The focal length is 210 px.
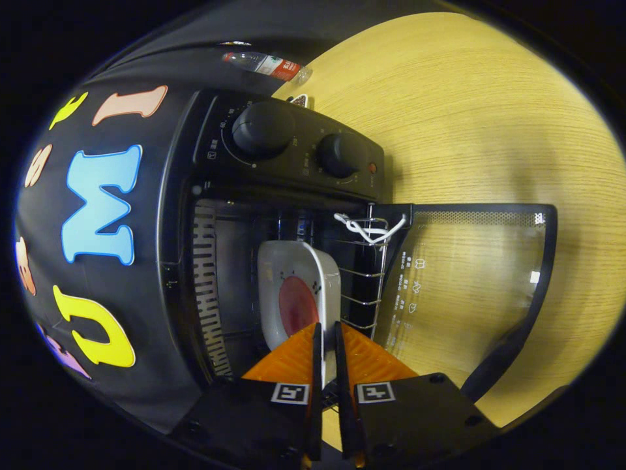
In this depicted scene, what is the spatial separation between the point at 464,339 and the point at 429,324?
3.9 centimetres

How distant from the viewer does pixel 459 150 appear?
143mm

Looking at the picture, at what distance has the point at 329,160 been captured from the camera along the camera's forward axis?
0.14 m

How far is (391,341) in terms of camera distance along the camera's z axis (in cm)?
18.3

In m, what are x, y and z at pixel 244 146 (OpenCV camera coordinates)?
(-0.037, -0.054, 0.101)

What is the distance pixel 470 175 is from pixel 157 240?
22.4 centimetres

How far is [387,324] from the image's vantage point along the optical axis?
18.9 cm

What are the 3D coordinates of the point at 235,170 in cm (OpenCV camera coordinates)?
(-4.2, -4.0, 10.6)

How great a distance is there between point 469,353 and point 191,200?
244 mm

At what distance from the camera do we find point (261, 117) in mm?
97

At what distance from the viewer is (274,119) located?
0.331 ft

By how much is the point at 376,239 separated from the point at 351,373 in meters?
0.10

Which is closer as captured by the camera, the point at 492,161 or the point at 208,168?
the point at 208,168

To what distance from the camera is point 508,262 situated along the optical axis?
0.11 m

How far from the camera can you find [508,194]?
0.365 ft

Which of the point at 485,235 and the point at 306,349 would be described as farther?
the point at 485,235

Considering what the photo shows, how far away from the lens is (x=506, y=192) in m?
0.11

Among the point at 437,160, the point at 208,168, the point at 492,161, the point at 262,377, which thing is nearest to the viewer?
the point at 262,377

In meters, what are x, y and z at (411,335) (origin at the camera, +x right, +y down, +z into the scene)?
(0.093, 0.111, 0.168)

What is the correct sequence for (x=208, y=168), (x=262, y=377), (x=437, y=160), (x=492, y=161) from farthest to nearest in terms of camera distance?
(x=437, y=160) > (x=492, y=161) > (x=208, y=168) > (x=262, y=377)

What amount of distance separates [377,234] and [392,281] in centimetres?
7.1

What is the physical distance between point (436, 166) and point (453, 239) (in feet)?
0.26
